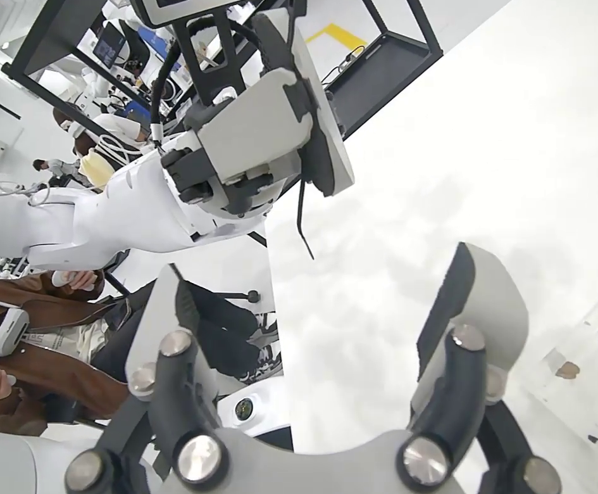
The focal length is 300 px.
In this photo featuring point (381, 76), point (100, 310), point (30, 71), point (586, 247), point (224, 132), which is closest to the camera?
point (224, 132)

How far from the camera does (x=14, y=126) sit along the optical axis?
12.454 feet

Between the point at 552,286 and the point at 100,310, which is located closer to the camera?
the point at 552,286

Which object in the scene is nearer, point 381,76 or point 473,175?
point 473,175

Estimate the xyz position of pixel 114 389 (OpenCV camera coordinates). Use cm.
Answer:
(-55.9, 43.3, 95.1)

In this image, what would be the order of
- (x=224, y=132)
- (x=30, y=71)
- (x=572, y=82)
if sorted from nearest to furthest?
(x=224, y=132)
(x=572, y=82)
(x=30, y=71)

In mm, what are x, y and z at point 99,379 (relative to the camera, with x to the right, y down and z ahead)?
(-596, 398, 940)

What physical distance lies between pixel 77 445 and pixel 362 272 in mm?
429

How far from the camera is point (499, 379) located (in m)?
0.07

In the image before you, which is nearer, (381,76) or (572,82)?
(572,82)

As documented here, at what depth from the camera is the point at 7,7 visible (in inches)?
141.74

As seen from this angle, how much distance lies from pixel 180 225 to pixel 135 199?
0.05 meters

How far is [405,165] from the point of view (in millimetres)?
366

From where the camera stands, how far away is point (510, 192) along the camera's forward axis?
10.19 inches

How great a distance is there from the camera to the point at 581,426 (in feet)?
0.54

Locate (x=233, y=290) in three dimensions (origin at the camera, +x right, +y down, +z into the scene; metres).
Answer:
(-0.327, 0.227, 1.536)

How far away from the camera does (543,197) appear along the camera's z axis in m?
0.24

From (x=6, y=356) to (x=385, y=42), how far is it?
1531 mm

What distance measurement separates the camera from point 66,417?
884 mm

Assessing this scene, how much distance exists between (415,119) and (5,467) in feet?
2.03

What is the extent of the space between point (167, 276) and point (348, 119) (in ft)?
3.02

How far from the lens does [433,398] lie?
0.224 ft

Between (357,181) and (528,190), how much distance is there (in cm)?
21.4
